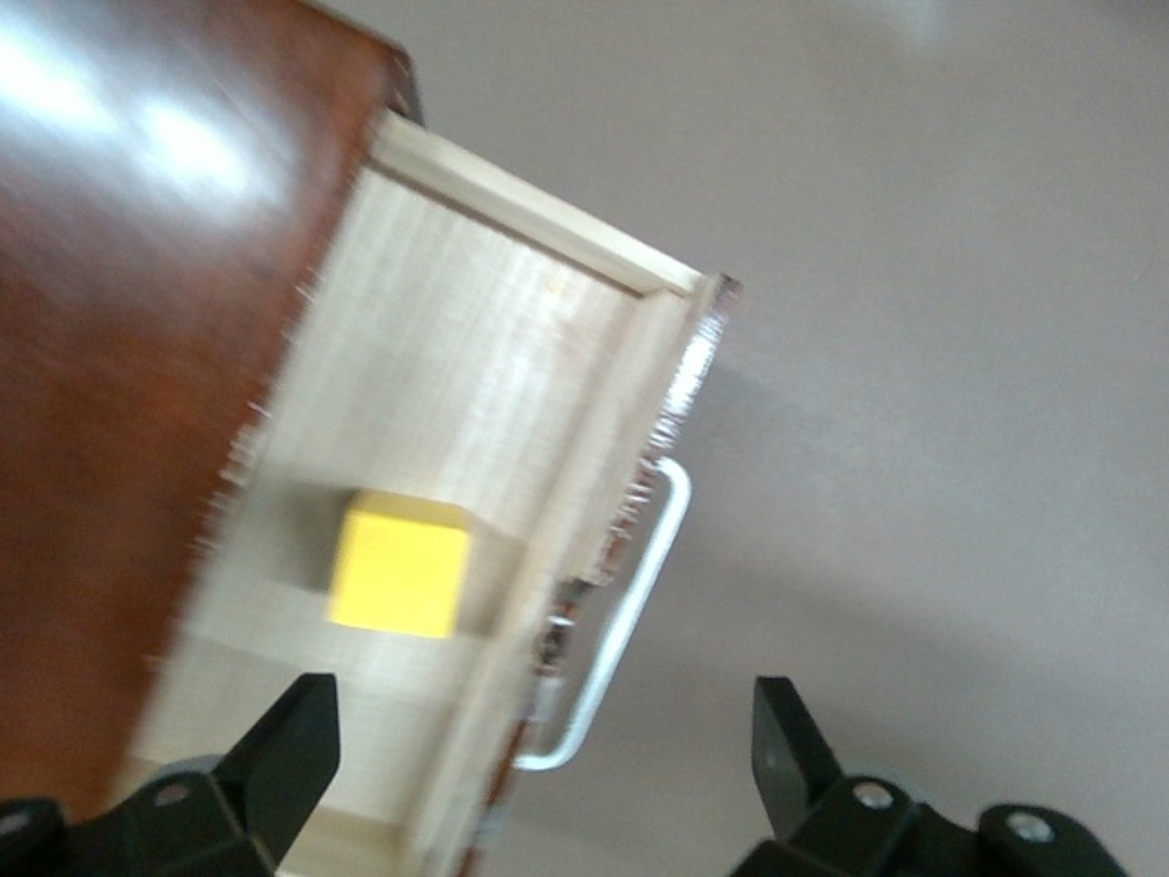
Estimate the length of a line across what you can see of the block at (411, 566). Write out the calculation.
Physical span ≈ 5.4 cm
Edge pixels: (336, 553), (462, 576)
Span in pixels = sqrt((462 - 336)^2 + (576 - 553)^2) = 128 px
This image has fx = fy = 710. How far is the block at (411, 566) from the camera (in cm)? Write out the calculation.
Depth = focal length * physical span / span in pixels = 710 * 5.4 / 128 = 30.0 cm
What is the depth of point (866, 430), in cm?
51.6
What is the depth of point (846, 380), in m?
0.509
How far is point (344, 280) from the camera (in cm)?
33.0
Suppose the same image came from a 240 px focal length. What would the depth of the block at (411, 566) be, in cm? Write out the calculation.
Depth = focal length * physical span / span in pixels = 240 * 5.4 / 128 = 10.1 cm
